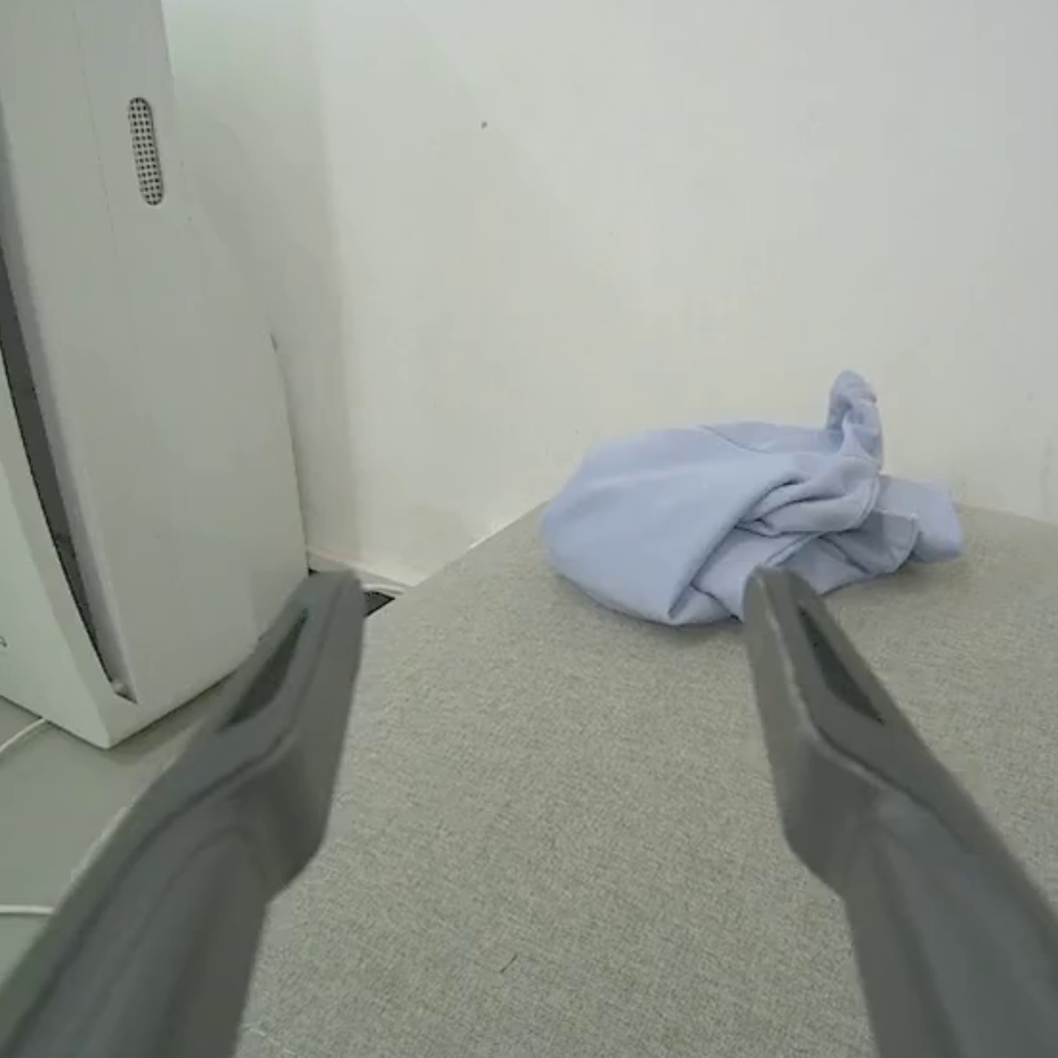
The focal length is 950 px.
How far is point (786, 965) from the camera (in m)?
0.281
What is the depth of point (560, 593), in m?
0.486
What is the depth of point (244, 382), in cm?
99.4
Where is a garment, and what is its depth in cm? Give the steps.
Position in the image: (690, 506)
Edge pixels: (550, 559), (879, 469)
Span in pixels = sqrt((879 - 550)^2 + (559 - 469)^2) = 341 px
Actual span ≈ 16.1 cm
Distance from the camera = focal length * actual span / span in pixels = 950 * 16.1 / 341 = 44.9 cm
